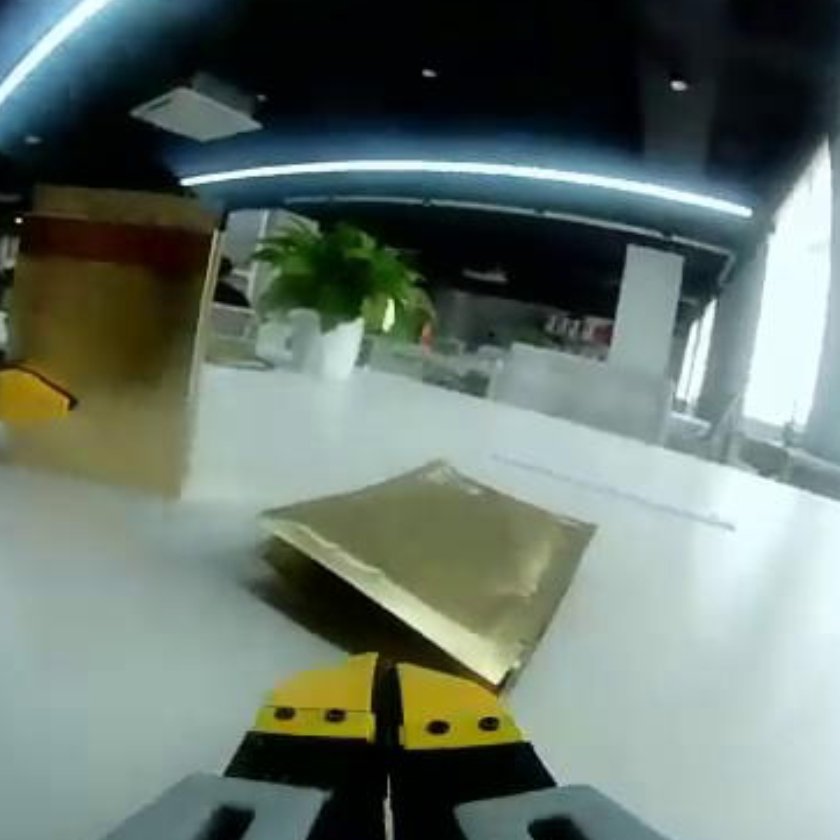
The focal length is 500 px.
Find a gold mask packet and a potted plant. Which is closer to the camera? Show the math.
Gold mask packet: pixel (469, 562), depth ≈ 20.9 cm
Potted plant: pixel (342, 284), depth ≈ 90.0 cm
Depths: 20.9 < 90.0
Closer to the camera: gold mask packet
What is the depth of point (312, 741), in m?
0.072
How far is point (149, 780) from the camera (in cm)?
8.4
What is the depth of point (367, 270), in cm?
89.5
